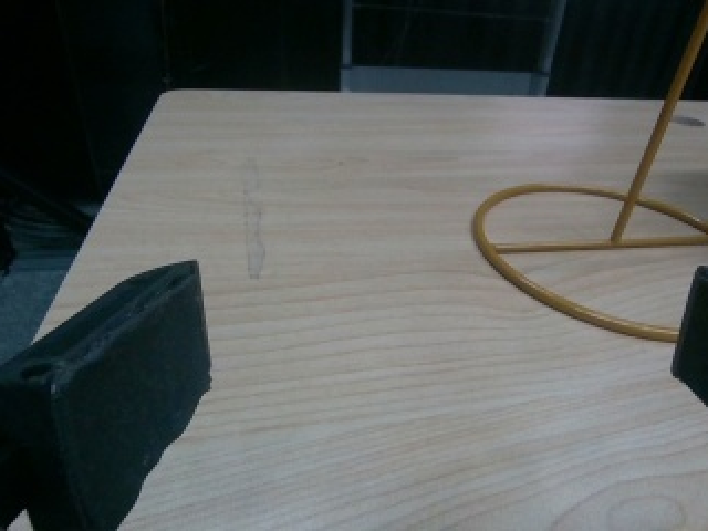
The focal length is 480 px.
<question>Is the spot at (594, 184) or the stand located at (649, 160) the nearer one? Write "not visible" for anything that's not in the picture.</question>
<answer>stand located at (649, 160)</answer>
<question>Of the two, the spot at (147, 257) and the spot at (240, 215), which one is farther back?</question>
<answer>spot at (240, 215)</answer>
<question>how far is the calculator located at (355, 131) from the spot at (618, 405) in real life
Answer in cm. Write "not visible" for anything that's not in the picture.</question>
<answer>not visible</answer>
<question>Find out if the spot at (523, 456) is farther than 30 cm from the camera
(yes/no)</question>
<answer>no</answer>
